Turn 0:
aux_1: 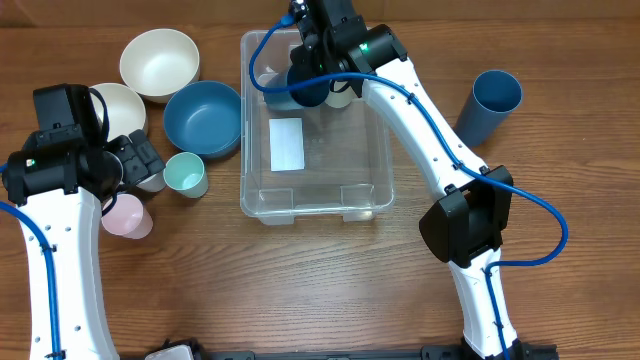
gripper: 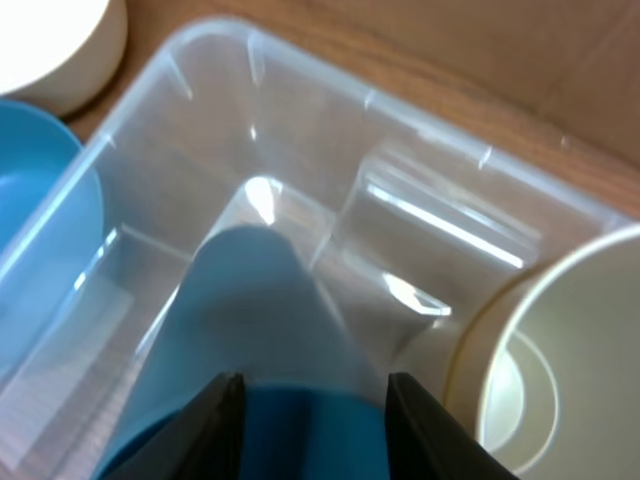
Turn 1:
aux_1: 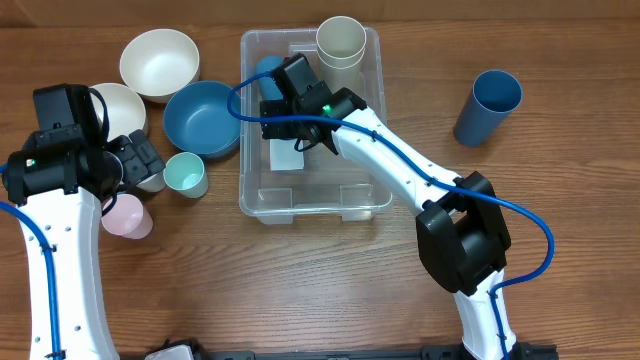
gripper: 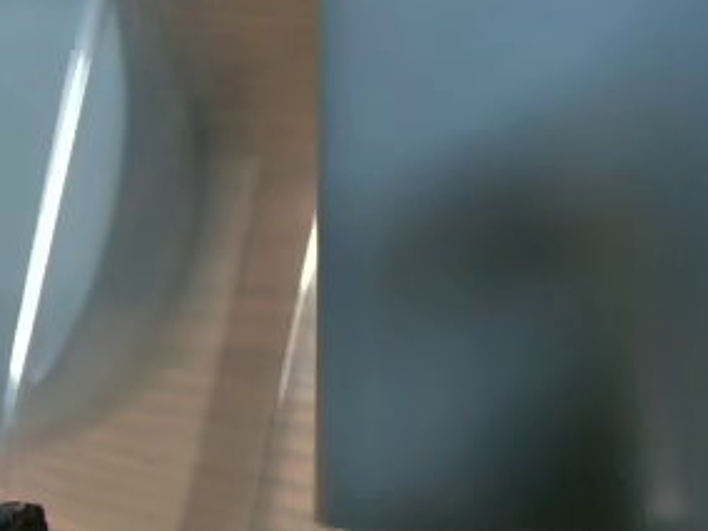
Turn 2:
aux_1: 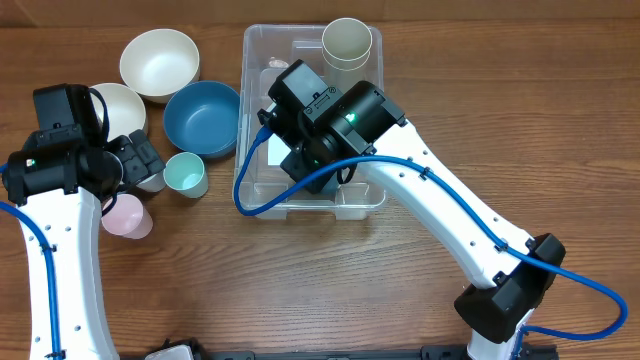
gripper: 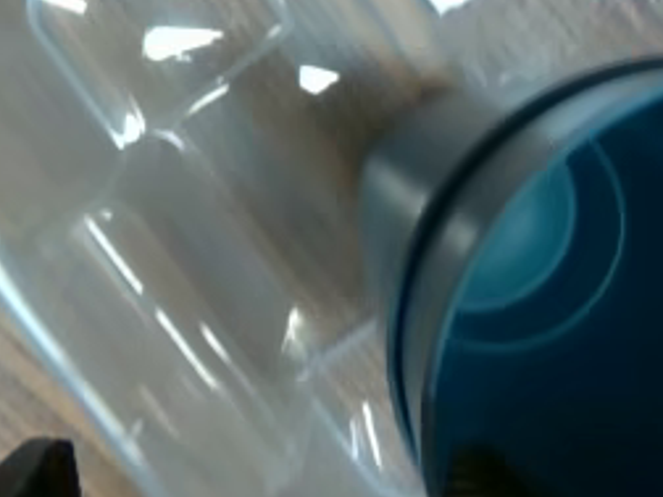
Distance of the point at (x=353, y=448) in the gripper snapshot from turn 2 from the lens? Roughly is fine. The camera is separated from the point at (x=353, y=448) in the gripper snapshot from turn 2 by 330 millimetres.
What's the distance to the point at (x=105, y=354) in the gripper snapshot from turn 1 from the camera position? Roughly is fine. The range from the camera to the point at (x=105, y=354) in the gripper snapshot from turn 1 is 235 millimetres.
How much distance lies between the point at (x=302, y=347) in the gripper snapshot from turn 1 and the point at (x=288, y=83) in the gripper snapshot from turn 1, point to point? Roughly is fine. The real-world distance between the point at (x=302, y=347) in the gripper snapshot from turn 1 and the point at (x=288, y=83) in the gripper snapshot from turn 1 is approximately 73 millimetres.
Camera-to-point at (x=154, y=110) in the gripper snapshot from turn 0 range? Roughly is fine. The point at (x=154, y=110) in the gripper snapshot from turn 0 lies at roughly 191 millimetres from the camera.
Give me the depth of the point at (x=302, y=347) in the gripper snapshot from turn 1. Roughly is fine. The point at (x=302, y=347) in the gripper snapshot from turn 1 sits 215 millimetres from the camera.
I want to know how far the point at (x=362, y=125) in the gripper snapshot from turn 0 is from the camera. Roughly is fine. The distance from the camera to the point at (x=362, y=125) in the gripper snapshot from turn 0 is 193 millimetres.
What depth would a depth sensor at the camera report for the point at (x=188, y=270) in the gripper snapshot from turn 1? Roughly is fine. In camera coordinates, the point at (x=188, y=270) in the gripper snapshot from turn 1 has a depth of 228 millimetres.
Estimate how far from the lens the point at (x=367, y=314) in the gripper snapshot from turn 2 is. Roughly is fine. The distance between the camera and the point at (x=367, y=314) in the gripper snapshot from turn 2 comes out to 320 millimetres.
